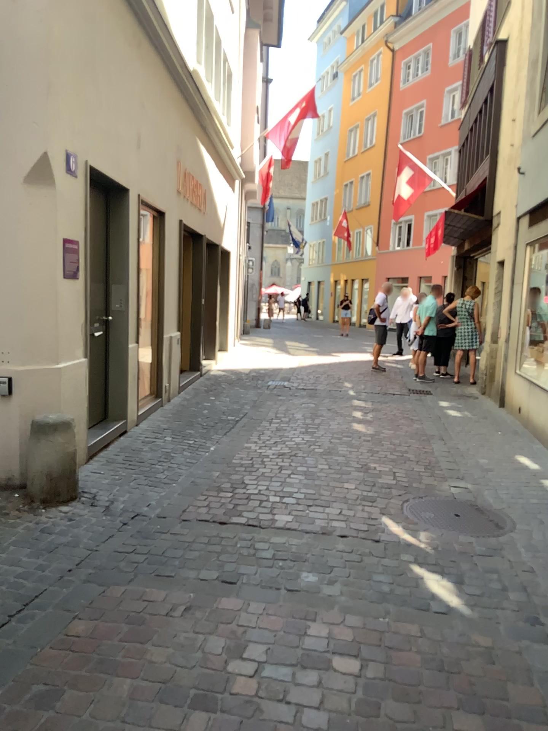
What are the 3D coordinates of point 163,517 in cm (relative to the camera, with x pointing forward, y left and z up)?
(380, 71, -96)

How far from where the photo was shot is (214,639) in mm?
2443

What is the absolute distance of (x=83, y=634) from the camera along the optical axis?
246 cm

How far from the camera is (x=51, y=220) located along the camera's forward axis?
4113 mm

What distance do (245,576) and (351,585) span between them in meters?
0.53

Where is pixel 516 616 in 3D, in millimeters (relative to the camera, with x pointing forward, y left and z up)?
(2805, -1119, -1174)

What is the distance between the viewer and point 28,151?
156 inches

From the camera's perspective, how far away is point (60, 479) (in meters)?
3.94

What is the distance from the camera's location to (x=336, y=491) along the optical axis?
4.43 meters

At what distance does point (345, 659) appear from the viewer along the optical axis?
235cm

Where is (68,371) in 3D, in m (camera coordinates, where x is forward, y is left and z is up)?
(4.36, 1.49, -0.06)

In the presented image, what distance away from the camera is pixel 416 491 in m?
4.59

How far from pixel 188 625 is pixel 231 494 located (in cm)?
171

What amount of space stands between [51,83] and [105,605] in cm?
323

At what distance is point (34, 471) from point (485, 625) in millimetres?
2796

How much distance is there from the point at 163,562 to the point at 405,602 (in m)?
1.24

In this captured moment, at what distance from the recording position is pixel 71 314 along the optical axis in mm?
4391
